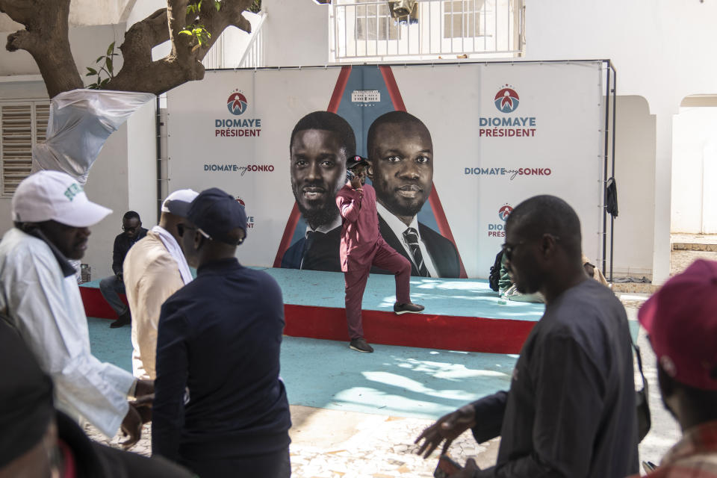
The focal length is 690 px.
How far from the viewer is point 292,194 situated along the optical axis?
11312 mm

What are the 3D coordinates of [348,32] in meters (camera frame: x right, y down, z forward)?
(-0.21, -4.35, 14.62)

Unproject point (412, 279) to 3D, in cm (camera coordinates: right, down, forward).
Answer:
(82, 62, 1055)

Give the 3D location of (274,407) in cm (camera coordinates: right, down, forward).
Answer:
(-31, 61, 253)

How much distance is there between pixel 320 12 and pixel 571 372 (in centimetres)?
1394

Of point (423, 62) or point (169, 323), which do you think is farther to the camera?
point (423, 62)

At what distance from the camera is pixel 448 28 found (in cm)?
1429

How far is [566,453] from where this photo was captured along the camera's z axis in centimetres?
177

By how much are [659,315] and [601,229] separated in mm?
9329

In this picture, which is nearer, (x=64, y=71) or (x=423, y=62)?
(x=64, y=71)

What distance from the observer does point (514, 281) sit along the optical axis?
218cm

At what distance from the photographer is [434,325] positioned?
297 inches

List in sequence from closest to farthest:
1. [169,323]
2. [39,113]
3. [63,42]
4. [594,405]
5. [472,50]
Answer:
[594,405] < [169,323] < [63,42] < [39,113] < [472,50]

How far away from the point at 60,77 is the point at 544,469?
6.00m

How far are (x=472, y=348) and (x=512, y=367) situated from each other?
75 cm

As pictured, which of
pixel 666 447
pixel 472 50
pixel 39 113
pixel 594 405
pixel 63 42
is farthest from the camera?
pixel 472 50

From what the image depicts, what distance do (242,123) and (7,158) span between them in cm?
376

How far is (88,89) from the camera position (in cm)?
651

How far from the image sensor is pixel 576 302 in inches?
74.7

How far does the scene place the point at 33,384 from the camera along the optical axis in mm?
1150

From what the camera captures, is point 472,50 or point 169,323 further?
point 472,50

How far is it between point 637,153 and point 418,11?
4.97 m

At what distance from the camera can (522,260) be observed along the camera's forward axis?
2062 millimetres
